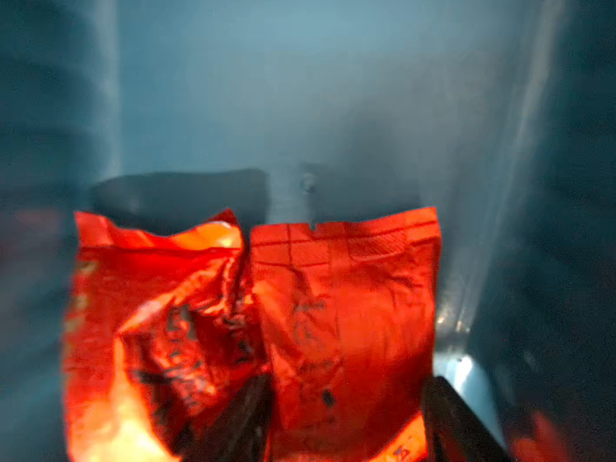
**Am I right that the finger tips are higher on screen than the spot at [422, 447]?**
Yep.

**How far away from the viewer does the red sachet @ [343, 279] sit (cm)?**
8.5 cm.

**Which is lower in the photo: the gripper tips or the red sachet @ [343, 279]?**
The gripper tips.

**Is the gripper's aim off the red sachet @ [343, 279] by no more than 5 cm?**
Yep.

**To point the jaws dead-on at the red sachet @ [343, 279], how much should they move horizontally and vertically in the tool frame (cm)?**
Left 0.3 cm and up 3.7 cm.

